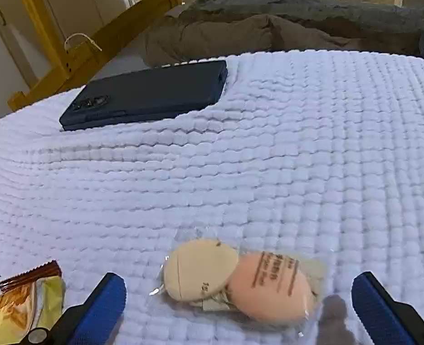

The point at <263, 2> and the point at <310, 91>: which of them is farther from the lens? Seen from the camera, of the point at <263, 2> and the point at <310, 91> the further one is the point at <263, 2>.
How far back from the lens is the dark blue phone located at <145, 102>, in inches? The distance from the camera to the dark blue phone located at <145, 102> comes out to 9 inches.
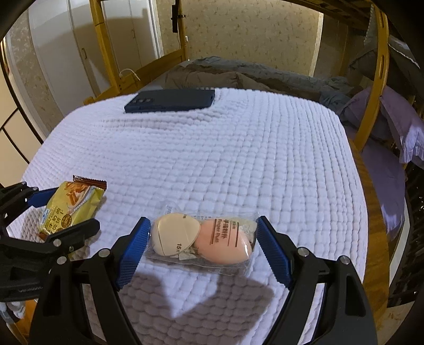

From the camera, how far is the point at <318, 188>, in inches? In camera coordinates, the point at <318, 188> has a depth of 6 inches.
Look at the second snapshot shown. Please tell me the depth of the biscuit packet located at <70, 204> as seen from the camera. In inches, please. From where the picture was taken, the biscuit packet located at <70, 204> is about 5 inches away.
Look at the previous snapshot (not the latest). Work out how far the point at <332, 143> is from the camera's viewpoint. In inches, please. The estimated depth of the point at <332, 143> from the camera is 7 inches.
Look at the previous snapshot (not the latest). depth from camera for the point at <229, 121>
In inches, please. The estimated depth of the point at <229, 121> from the camera is 8 inches.
